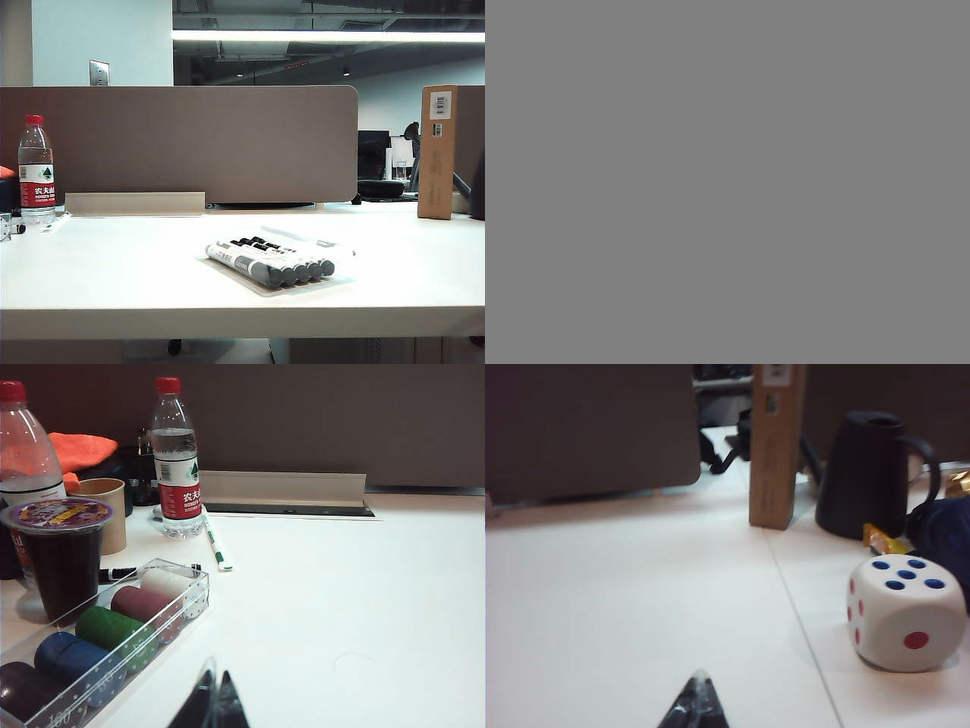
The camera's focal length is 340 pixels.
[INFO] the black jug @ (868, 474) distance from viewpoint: 52.1 cm
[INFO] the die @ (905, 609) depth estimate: 28.7 cm
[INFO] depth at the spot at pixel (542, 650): 37.0 cm
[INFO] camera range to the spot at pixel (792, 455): 55.0 cm
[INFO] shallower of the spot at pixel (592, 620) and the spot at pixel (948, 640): the spot at pixel (948, 640)
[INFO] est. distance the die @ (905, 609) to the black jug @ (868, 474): 28.9 cm
